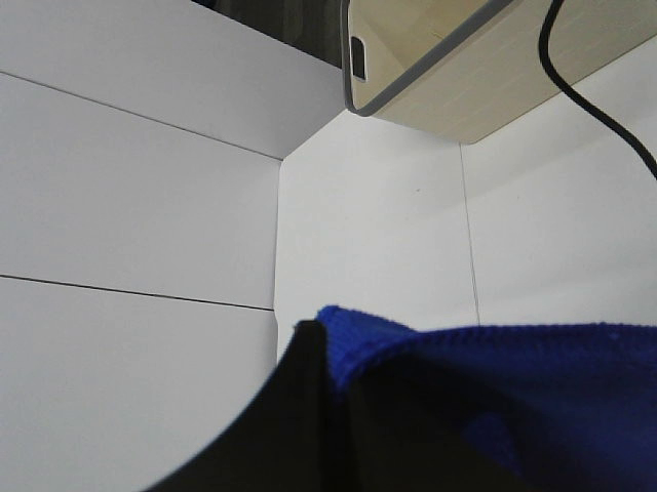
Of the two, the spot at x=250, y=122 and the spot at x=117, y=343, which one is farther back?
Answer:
the spot at x=250, y=122
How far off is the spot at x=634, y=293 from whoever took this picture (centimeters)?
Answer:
54.4 cm
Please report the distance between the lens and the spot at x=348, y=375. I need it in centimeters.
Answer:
9.1 cm
